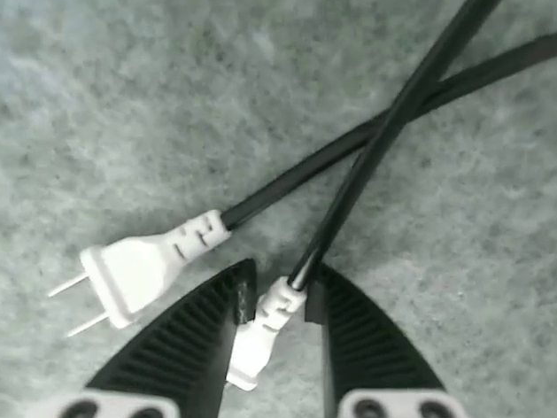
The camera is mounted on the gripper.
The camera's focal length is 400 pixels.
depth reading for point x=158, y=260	4.6in
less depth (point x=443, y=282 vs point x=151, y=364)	point x=151, y=364
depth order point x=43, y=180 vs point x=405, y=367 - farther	point x=43, y=180
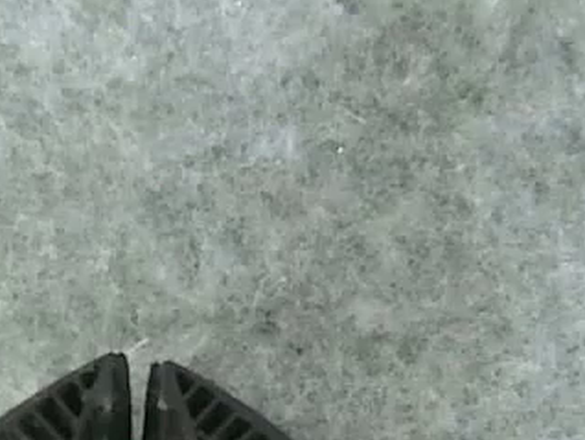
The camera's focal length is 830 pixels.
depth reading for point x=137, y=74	5.7in
